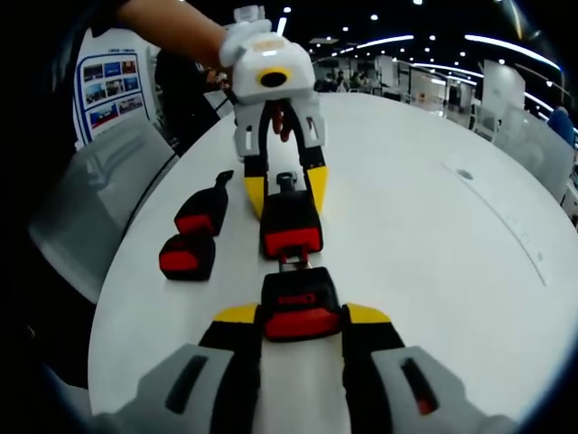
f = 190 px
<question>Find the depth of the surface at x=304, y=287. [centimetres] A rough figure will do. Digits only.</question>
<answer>12</answer>
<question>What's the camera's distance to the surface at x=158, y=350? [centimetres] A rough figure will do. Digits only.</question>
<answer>10</answer>
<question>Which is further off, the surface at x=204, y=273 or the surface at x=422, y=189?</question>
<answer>surface at x=422, y=189</answer>
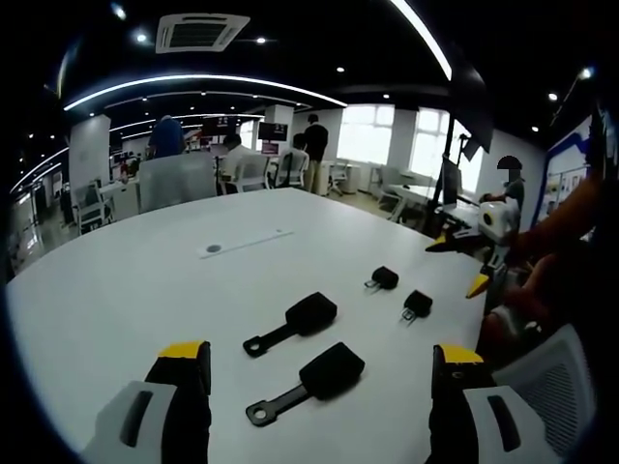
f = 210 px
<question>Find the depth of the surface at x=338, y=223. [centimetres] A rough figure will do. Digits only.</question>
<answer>74</answer>
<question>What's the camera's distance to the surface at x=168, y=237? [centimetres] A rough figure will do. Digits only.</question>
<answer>52</answer>
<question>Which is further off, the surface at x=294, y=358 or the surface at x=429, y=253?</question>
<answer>surface at x=429, y=253</answer>
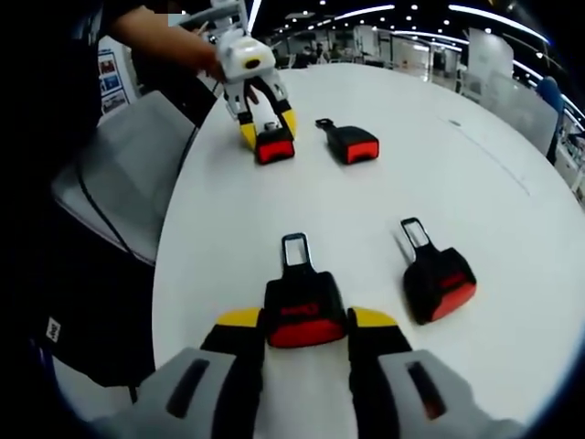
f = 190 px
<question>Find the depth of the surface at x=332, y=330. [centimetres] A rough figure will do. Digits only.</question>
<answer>10</answer>
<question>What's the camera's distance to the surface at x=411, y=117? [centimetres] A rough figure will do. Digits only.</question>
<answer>32</answer>
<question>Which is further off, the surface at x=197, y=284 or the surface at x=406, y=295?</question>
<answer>surface at x=197, y=284</answer>
